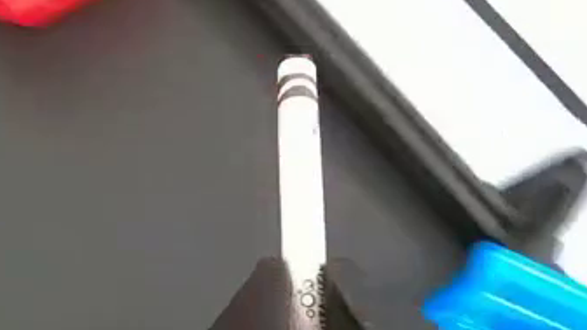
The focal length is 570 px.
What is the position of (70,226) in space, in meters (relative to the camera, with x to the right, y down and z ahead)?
(-0.088, 0.024, 0.217)

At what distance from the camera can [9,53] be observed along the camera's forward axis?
235mm

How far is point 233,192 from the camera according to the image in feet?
0.82

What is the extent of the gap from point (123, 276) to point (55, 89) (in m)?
0.09

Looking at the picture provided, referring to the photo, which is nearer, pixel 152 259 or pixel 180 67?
pixel 152 259

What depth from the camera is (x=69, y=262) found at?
212 millimetres

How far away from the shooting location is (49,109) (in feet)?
0.76

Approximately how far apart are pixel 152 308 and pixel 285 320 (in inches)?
5.92

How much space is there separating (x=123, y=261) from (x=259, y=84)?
0.11 metres

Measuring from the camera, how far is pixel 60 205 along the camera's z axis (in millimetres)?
219

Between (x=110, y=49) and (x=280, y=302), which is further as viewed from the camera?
(x=110, y=49)

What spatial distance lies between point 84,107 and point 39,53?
0.03 m

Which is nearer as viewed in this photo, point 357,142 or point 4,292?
point 4,292

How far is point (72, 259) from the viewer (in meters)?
0.21

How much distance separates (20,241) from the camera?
8.20 inches

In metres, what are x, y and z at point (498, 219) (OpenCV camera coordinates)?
(0.097, 0.026, 0.277)

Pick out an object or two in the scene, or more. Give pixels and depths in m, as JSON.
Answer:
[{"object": "pale crayon", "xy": [299, 185], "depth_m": 0.117}]

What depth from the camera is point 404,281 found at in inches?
10.34
